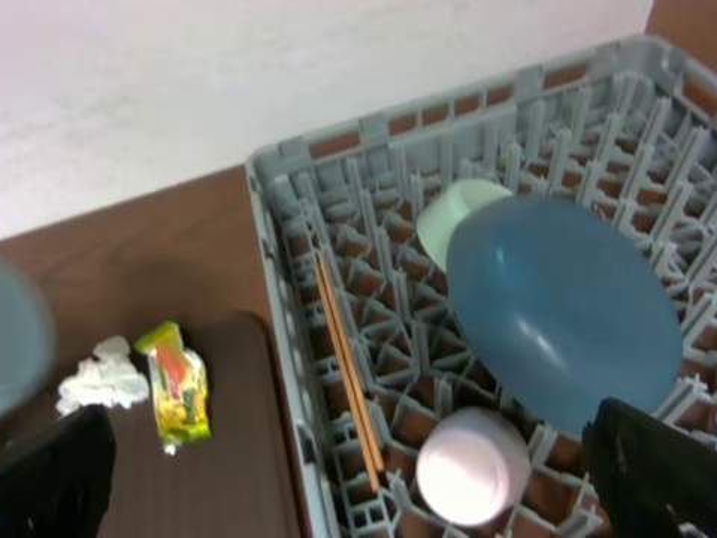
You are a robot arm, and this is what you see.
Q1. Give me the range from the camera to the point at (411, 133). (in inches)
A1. 22.1 inches

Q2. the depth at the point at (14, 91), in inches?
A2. 20.9 inches

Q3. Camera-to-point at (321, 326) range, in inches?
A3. 19.4 inches

